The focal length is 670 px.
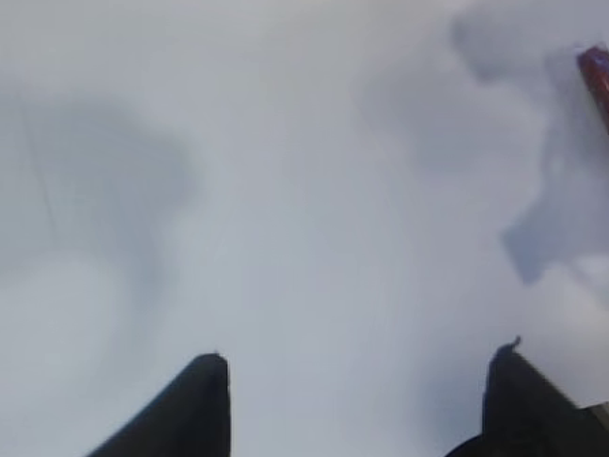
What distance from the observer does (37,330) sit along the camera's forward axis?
27.0cm

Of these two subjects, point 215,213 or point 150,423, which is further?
point 215,213

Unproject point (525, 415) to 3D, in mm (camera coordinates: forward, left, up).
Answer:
(95, -32, -27)

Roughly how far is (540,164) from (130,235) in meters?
0.181

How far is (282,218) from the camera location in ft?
0.927

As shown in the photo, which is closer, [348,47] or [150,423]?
[150,423]

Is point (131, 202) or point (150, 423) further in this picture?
point (131, 202)

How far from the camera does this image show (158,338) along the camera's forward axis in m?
0.277

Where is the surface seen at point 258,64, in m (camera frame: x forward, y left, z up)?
(0.280, 0.019, 0.068)

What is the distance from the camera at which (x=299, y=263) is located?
28.4 cm

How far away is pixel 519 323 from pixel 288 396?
10.9 cm

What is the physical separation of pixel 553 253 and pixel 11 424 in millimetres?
237

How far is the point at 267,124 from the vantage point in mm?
281

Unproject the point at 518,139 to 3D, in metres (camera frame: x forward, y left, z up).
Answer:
(0.297, -0.096, 0.040)

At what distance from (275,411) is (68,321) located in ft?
0.298

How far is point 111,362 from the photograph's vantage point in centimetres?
27.4

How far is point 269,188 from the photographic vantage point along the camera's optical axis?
0.282 m

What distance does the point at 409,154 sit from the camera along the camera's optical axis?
0.952ft

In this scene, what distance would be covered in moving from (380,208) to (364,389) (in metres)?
0.079

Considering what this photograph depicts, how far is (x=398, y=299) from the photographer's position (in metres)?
0.290

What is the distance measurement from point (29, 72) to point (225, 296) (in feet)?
0.379
